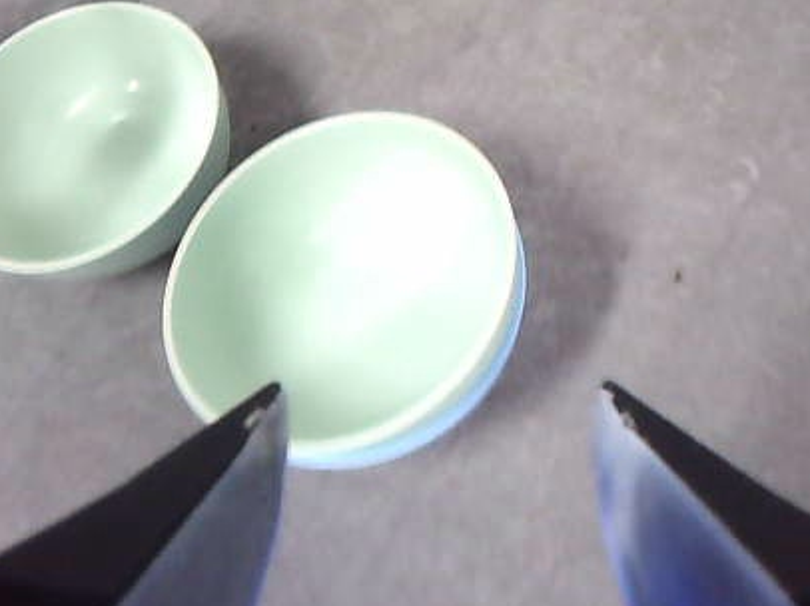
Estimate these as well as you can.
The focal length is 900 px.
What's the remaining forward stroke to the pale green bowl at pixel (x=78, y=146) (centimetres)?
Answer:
About 32.1 centimetres, forward only.
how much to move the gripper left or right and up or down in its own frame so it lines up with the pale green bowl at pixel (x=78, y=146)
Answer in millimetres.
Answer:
It's 181 millimetres left and 51 millimetres down in the gripper's frame.
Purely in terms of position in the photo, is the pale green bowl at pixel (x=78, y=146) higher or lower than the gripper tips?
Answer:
In the photo, the pale green bowl at pixel (x=78, y=146) appears higher than the gripper tips.
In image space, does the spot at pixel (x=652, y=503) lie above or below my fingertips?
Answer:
In the picture, the spot at pixel (x=652, y=503) is below the fingertips.
